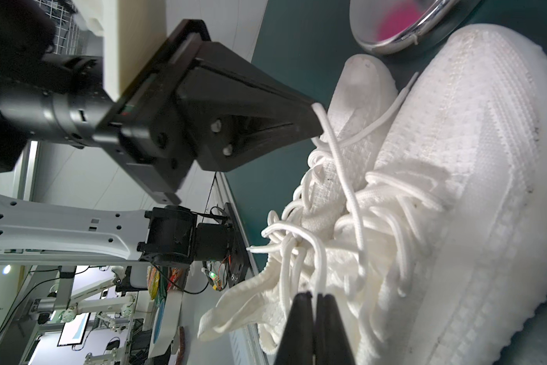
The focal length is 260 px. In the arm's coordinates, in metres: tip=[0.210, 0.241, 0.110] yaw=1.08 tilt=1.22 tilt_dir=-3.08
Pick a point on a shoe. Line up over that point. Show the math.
Shoe: at (364, 104)
Spot straight below the gripper: (368, 311)
Offset right in the picture ≈ -0.021 m
Offset up in the picture ≈ 0.133 m
Picture right, in the arm's axes = (cos(yaw), sin(yaw)) = (cos(1.08), sin(1.08)) = (0.471, 0.882)
Picture up, in the arm's axes = (-sin(yaw), cos(yaw)) = (-0.882, 0.471)
Move = offset right × picture right + offset up × picture up = -0.021 × (0.471, 0.882) + 0.133 × (-0.882, 0.471) = (-0.127, 0.044) m
New position = tip + move = (0.210, 0.241) + (-0.127, 0.044) = (0.083, 0.285) m
Distance to move = √((-0.127)² + 0.044²) = 0.134 m
Already lined up (within 0.02 m)? 0.134 ≥ 0.02, so no
